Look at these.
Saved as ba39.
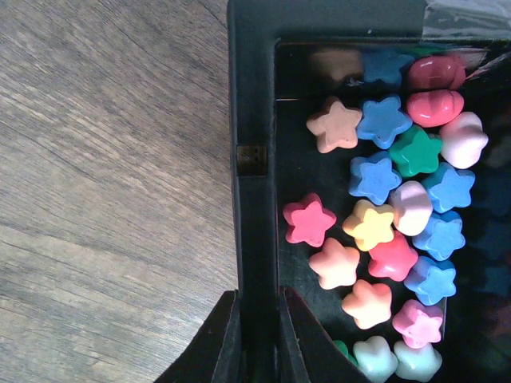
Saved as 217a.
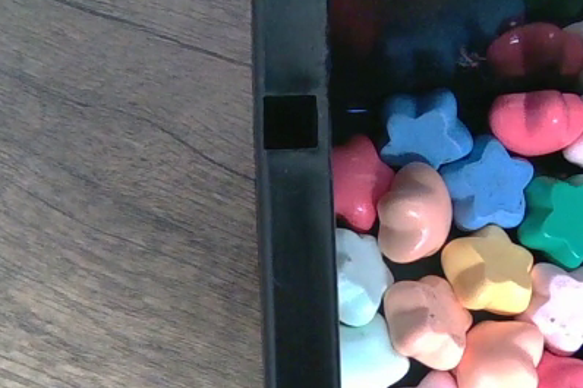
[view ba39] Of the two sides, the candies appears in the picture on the right.
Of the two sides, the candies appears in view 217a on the right.
